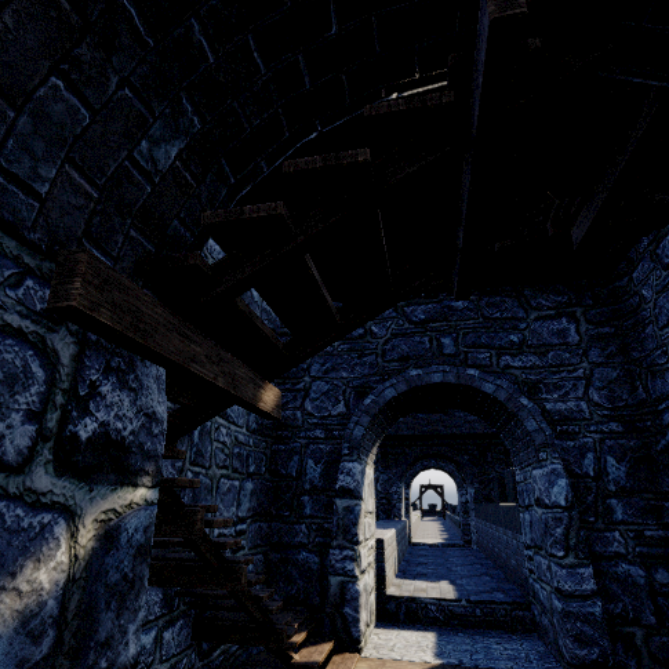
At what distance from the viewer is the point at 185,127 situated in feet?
5.77

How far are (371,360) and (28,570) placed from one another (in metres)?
6.97

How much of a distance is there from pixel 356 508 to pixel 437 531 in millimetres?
31306

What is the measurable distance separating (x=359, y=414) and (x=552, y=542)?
3.41 m

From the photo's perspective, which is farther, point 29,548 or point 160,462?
point 160,462

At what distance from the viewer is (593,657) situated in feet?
18.7

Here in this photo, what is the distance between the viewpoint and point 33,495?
1.23 metres

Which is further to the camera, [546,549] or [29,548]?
[546,549]

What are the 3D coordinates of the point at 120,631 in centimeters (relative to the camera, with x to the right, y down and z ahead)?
(-77, 107, 152)

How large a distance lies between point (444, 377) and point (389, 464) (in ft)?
39.9

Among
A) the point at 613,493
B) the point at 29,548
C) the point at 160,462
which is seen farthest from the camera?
the point at 613,493

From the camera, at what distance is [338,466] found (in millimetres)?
7440

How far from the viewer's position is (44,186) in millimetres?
1338

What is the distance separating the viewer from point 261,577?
14.3 feet

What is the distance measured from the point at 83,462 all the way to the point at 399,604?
8.59 m

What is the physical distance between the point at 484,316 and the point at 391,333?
166 cm

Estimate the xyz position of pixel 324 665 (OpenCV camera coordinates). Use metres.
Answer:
(-0.14, 4.64, 5.97)

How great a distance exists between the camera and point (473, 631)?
304 inches

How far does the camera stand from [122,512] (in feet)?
5.20

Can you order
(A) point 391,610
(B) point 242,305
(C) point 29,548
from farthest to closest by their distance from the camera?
(A) point 391,610 → (B) point 242,305 → (C) point 29,548

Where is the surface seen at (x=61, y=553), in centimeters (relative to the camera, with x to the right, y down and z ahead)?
(-84, 68, 130)

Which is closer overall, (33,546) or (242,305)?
(33,546)

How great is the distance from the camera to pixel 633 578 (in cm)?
611
